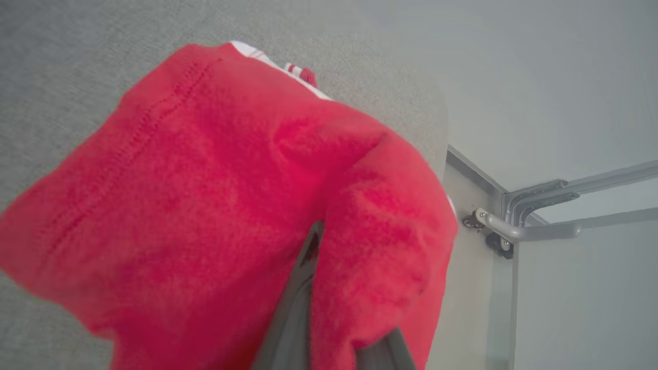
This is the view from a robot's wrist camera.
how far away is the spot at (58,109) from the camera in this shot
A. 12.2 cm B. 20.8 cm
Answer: A
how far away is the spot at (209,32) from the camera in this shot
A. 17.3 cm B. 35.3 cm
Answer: A
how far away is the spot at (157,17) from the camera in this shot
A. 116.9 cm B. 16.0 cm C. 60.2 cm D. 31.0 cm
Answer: B
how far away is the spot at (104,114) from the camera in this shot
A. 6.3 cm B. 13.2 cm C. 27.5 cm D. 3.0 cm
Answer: B
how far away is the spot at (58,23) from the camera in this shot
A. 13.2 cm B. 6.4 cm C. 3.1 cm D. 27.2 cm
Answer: A
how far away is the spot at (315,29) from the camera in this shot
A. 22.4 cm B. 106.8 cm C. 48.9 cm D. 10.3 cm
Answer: A
